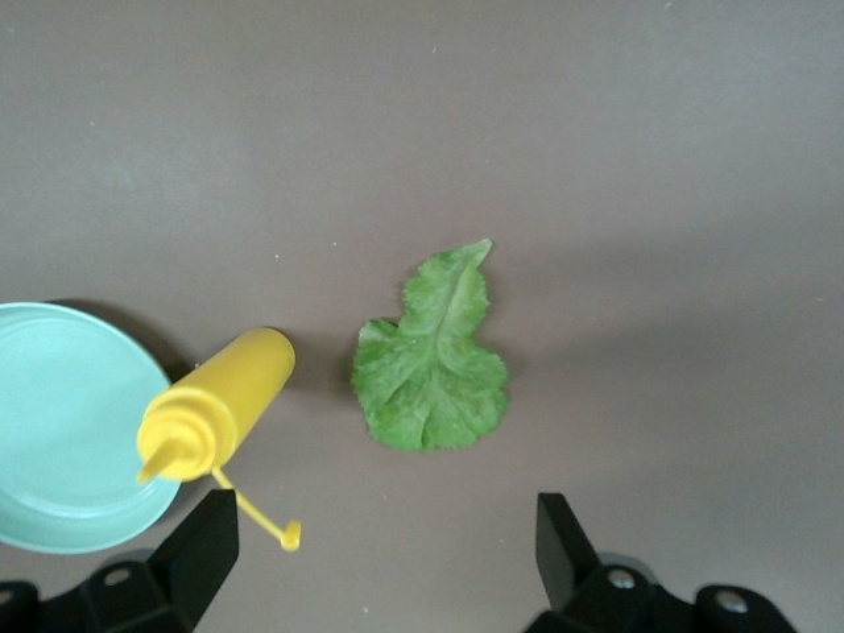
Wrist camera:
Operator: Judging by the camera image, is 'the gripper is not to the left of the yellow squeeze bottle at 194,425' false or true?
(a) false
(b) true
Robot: b
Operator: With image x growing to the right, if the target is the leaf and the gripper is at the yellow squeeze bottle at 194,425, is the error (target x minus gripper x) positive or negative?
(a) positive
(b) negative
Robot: a
